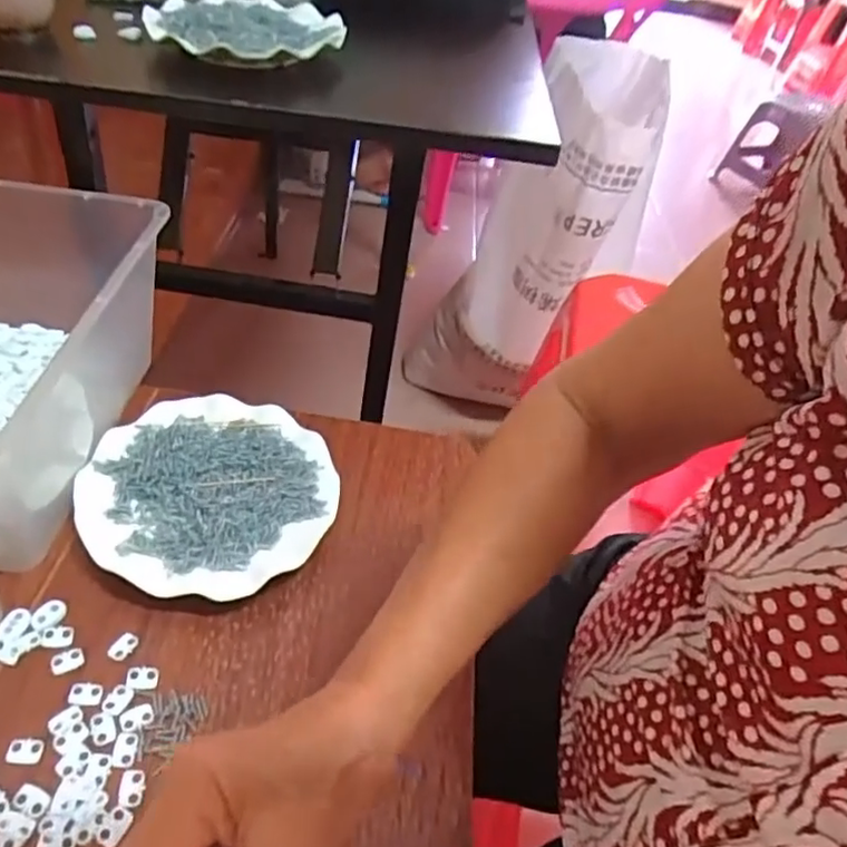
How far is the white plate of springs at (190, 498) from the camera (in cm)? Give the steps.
Edges: (72, 498), (340, 498)
Physical size ~ 19.8 cm
Size in pixels = 340 - 72 = 268 px
Focal length ~ 690 px
Distance = focal length * physical size / size in pixels = 690 * 19.8 / 268 = 51.0 cm
